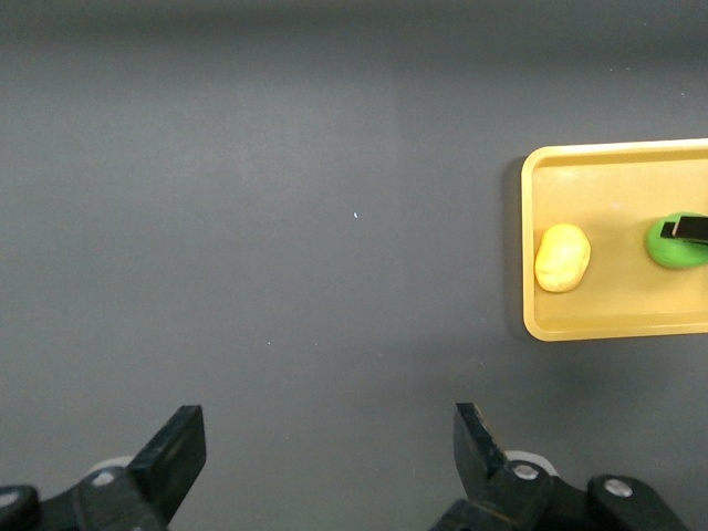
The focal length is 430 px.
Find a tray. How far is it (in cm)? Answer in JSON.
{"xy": [608, 188], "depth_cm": 58.9}
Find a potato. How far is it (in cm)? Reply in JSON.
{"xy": [564, 251], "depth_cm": 54.4}
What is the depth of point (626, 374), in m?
0.618
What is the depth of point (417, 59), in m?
0.577
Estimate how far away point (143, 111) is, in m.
0.584
